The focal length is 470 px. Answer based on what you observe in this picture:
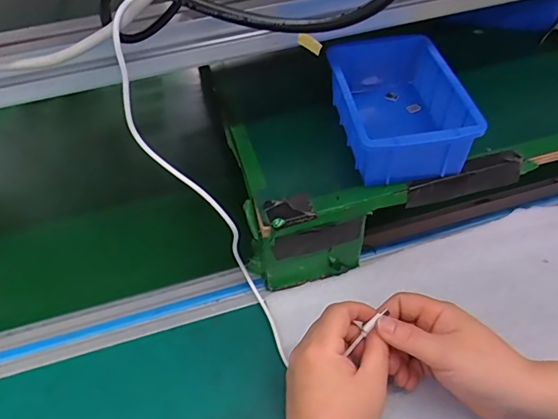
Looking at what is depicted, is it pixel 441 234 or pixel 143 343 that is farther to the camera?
pixel 441 234

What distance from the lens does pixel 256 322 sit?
433 millimetres

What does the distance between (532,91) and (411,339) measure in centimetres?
32.5

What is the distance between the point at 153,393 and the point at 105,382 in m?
0.045

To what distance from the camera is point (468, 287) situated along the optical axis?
0.438m

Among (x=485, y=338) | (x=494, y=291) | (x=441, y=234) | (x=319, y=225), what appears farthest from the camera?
(x=441, y=234)

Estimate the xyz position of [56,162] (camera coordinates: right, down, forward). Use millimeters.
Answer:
(-292, -61, 618)

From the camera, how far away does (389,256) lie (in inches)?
18.44

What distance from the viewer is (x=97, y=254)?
51.9cm

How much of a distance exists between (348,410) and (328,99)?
0.281 meters

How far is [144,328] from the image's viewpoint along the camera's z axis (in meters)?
0.437

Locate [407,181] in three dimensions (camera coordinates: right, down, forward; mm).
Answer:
(109, -24, 400)

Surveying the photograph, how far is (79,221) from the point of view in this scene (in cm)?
54.7

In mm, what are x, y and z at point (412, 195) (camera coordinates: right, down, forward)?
(112, -12, 397)

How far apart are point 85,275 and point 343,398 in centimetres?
32.3

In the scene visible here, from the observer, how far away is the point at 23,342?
0.431 m

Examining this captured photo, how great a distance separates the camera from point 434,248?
468mm

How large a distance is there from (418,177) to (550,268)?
0.580 feet

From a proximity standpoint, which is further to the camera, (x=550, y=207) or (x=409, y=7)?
(x=550, y=207)

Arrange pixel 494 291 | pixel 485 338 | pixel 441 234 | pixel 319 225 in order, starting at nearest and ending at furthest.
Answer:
pixel 485 338 < pixel 319 225 < pixel 494 291 < pixel 441 234

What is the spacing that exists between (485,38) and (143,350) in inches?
19.32

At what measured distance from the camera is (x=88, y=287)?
0.502 m

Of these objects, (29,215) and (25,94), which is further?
(29,215)
